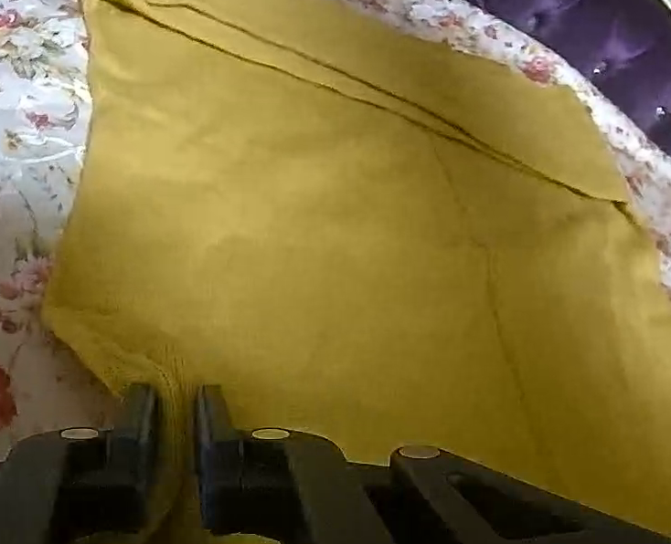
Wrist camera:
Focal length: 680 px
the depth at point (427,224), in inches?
That's 13.3 inches.

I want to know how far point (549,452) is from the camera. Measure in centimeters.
I'd say 28.3 centimeters.

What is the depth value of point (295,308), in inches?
10.2 inches or so.

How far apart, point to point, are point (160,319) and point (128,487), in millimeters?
Roughly 131 millimeters.

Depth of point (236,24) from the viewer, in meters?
0.358 meters or so.

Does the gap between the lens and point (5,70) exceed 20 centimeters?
Yes.

